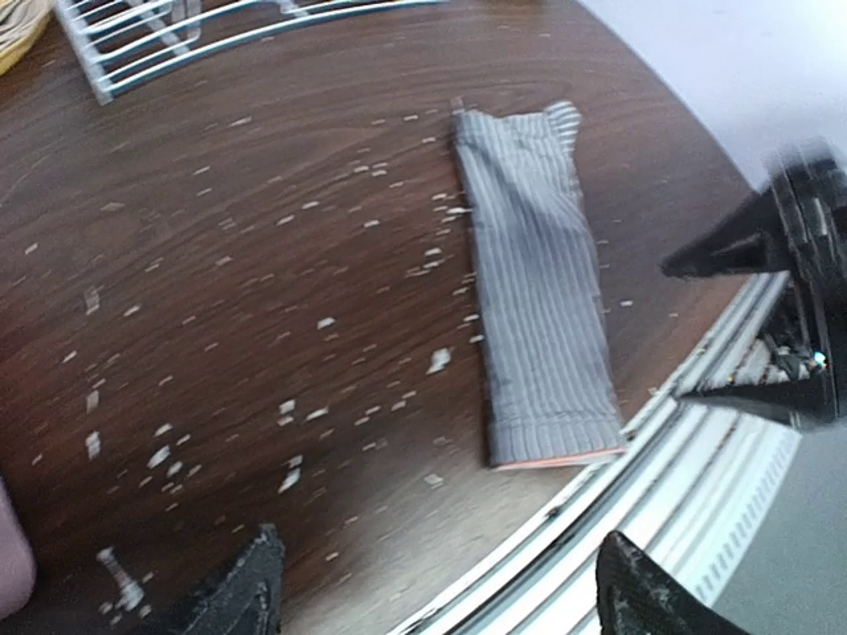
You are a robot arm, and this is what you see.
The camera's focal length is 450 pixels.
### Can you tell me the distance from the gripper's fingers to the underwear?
22.1 cm

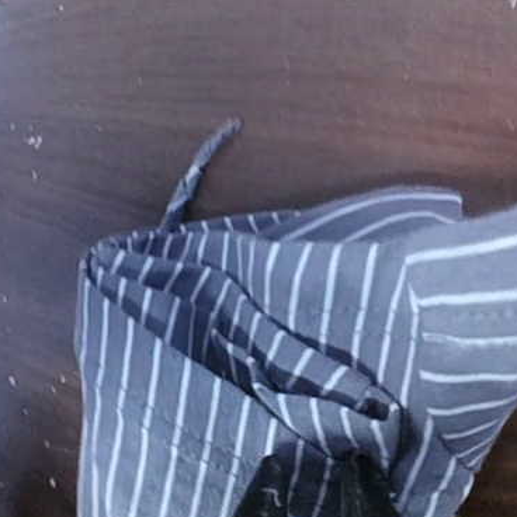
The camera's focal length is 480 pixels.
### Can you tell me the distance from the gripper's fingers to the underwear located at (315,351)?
2.8 cm

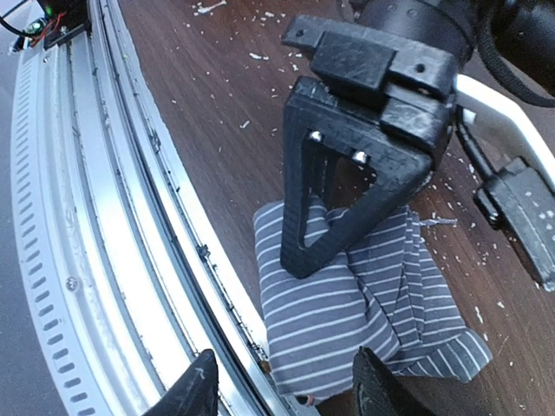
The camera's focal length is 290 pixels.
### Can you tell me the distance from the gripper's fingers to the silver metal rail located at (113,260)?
14.0 cm

